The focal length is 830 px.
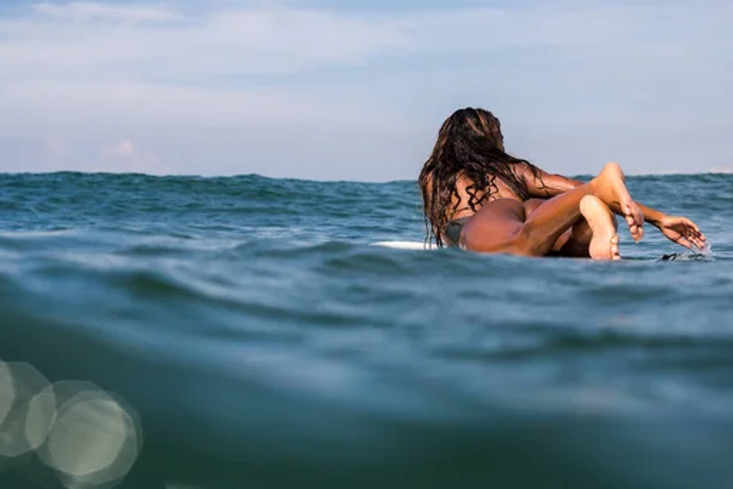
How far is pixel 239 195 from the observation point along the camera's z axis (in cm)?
1699

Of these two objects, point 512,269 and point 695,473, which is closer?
point 695,473

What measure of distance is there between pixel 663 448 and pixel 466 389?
53cm

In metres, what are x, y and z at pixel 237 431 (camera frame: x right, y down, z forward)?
(-0.30, 0.43, 1.90)

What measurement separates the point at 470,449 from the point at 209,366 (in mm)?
867

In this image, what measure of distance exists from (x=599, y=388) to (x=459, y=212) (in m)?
3.87

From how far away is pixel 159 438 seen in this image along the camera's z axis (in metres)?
1.90

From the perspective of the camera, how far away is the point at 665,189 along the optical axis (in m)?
19.9

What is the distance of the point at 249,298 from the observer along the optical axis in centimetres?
330

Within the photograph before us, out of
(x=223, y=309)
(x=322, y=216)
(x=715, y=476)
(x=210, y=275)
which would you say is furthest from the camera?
(x=322, y=216)

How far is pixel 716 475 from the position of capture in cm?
165

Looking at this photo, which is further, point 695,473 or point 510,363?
point 510,363

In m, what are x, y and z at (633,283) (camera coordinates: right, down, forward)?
(1.23, 0.18, 3.79)

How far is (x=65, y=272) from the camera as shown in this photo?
136 inches

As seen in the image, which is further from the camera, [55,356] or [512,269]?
[512,269]

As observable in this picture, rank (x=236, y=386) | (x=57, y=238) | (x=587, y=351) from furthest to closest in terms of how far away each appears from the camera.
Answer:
(x=57, y=238) > (x=587, y=351) > (x=236, y=386)

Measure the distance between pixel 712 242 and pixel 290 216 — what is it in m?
6.72

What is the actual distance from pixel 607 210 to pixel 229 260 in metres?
2.19

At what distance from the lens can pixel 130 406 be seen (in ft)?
6.78

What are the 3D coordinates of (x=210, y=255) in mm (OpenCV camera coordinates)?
(-792, 55, 4222)

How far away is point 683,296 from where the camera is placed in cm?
351

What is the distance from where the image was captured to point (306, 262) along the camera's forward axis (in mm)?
4135

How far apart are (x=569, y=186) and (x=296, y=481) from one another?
15.5 feet
